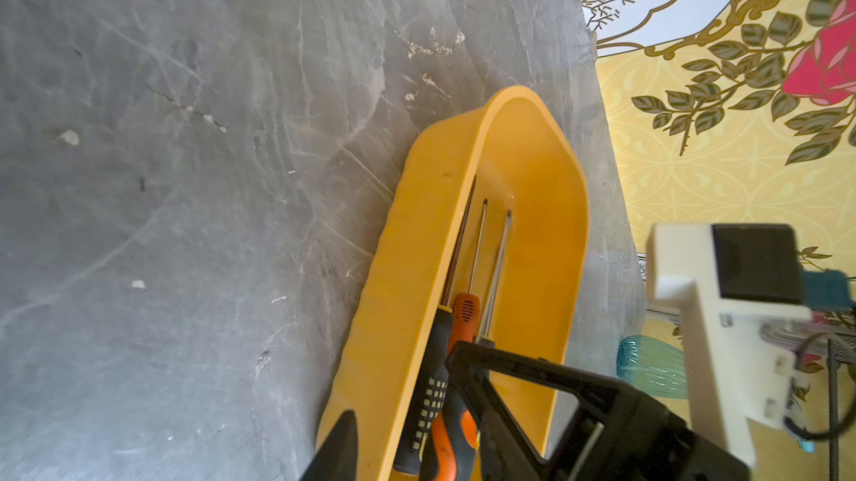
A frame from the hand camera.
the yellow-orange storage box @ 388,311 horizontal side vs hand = left
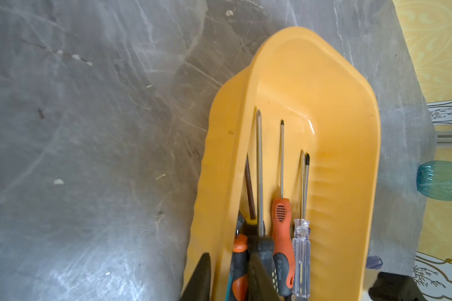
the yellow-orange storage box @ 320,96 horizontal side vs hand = right
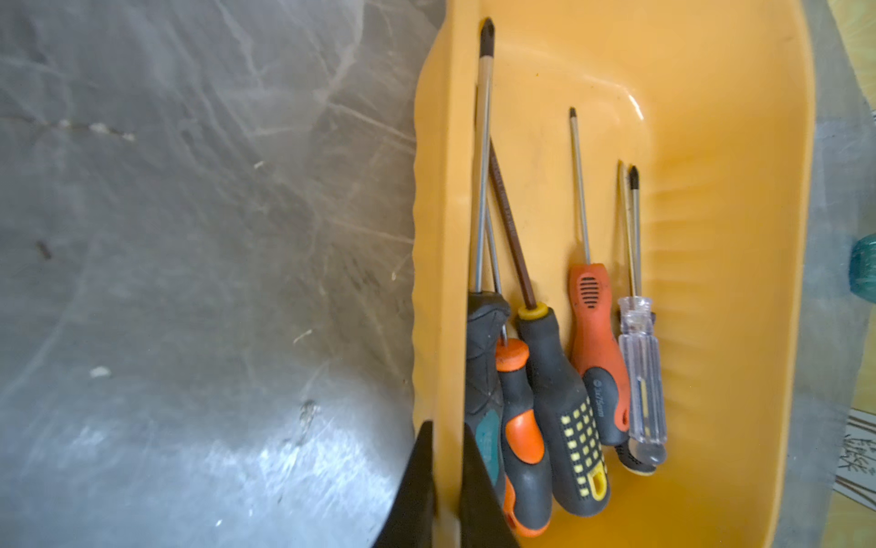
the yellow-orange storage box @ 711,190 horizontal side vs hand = right
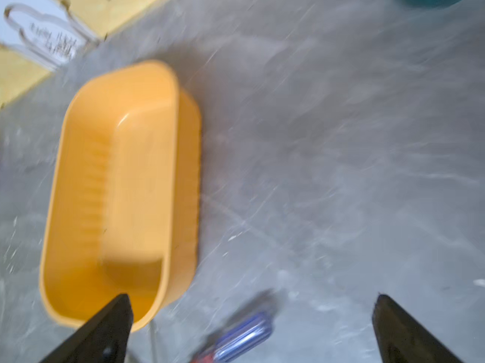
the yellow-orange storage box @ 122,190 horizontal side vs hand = left
